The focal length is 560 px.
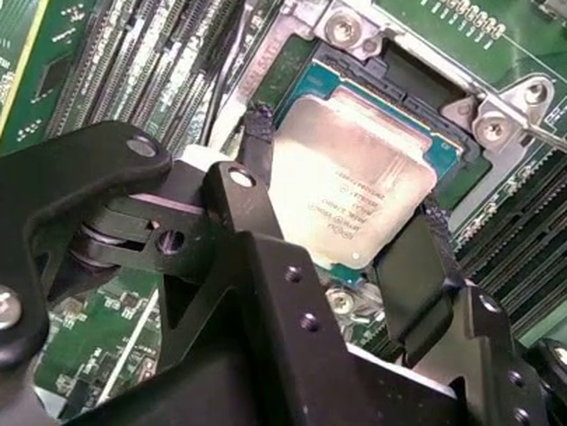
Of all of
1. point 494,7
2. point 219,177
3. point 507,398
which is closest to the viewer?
point 507,398

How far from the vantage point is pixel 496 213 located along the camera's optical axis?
0.525 feet

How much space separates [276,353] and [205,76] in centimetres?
9.4

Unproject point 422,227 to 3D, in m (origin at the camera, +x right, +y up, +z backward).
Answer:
(0.036, -0.004, -0.144)

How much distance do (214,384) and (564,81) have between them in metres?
0.120

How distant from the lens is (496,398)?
8.3 cm

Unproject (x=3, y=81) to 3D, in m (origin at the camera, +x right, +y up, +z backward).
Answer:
(-0.076, 0.035, -0.152)

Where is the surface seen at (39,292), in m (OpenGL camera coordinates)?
(-0.029, -0.010, -0.067)

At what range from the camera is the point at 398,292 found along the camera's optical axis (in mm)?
142

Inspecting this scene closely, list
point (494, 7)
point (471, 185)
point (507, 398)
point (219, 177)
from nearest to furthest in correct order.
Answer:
1. point (507, 398)
2. point (219, 177)
3. point (494, 7)
4. point (471, 185)

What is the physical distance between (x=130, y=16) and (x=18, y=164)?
0.219ft

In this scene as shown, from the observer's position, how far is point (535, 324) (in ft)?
0.582

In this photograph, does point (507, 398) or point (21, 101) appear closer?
point (507, 398)

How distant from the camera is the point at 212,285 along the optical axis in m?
0.095

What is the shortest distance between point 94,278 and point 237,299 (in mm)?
29

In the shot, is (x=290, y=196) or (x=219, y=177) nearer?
(x=219, y=177)

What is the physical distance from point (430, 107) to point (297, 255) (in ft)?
0.245

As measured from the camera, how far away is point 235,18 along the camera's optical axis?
5.38 inches

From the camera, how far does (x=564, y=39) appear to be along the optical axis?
0.134 m

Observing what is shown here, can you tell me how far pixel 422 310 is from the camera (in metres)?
0.130

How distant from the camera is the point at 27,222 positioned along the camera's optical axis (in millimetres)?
75

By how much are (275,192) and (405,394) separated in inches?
2.82

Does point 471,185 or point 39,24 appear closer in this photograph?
point 39,24
